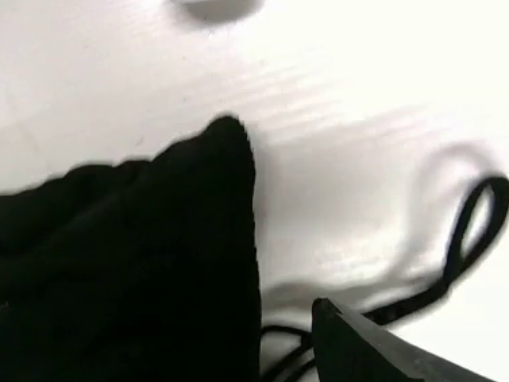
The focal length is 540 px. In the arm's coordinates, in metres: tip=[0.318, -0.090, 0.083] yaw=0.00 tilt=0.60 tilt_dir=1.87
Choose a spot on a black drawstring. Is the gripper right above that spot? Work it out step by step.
Black drawstring: at (459, 259)
Spot straight below the gripper: (193, 264)
Error right in the image: about 0.091 m
Error up in the image: about 0.001 m
Image right, in the arm's axes = (cos(yaw), sin(yaw)) = (cos(0.00), sin(0.00)) = (1.000, 0.000)
Image up, in the arm's axes = (-sin(yaw), cos(yaw)) = (0.000, 1.000)
Move = error right * image right + error up * image up = 0.091 * (1.000, 0.000) + 0.001 * (0.000, 1.000) = (0.091, 0.001) m
New position = tip + move = (0.318, -0.090) + (0.091, 0.001) = (0.409, -0.089) m
Distance to move = sqrt(0.091^2 + 0.001^2) = 0.091 m
Lined up (within 0.02 m)? 0.091 >= 0.02, so no
